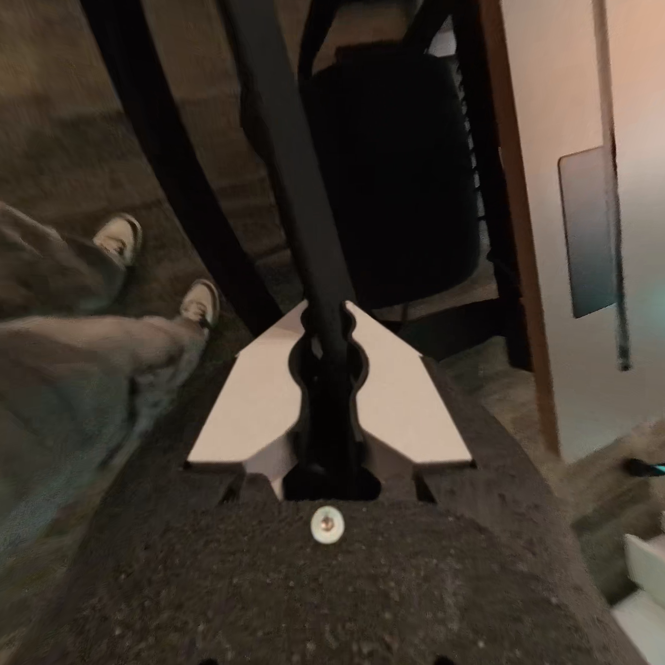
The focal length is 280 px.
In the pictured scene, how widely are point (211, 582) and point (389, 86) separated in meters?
0.781

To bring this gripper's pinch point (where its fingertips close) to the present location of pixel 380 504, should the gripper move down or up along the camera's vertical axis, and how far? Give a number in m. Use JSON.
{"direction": "down", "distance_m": 0.047}

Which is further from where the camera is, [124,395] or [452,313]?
[452,313]

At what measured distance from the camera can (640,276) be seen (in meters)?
0.498

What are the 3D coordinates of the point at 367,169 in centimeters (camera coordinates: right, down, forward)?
(7.5, -35.0, 59.8)

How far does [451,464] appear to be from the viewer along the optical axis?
0.063 m

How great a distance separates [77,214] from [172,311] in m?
0.381

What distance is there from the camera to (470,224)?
68.1cm

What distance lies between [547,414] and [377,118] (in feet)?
2.205

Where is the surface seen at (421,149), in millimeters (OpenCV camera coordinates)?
(197, -405, 617)

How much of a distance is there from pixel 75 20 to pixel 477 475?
1.383m

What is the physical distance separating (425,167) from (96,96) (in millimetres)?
979

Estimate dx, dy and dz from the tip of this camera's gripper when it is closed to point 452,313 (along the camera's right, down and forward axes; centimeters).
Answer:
(22.7, -2.0, 37.3)

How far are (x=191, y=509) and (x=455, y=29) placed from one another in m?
0.736

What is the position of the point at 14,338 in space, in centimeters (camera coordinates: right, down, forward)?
(-31.3, 0.6, 27.5)

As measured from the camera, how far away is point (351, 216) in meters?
0.608

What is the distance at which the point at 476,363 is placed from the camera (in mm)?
1326

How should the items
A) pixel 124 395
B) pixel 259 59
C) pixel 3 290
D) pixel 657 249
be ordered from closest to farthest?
pixel 259 59
pixel 124 395
pixel 657 249
pixel 3 290

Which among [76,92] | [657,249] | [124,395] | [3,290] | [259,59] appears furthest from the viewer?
[76,92]

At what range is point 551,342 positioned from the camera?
0.468 meters

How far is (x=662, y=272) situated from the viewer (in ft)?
1.672

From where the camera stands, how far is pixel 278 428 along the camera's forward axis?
7.1 cm

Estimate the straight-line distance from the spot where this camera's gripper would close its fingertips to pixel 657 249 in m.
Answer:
0.689

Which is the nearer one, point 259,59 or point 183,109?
point 259,59

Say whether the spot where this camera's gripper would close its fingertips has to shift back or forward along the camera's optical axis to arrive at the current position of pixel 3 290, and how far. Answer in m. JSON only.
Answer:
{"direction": "forward", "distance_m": 0.409}

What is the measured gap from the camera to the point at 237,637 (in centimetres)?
3.8
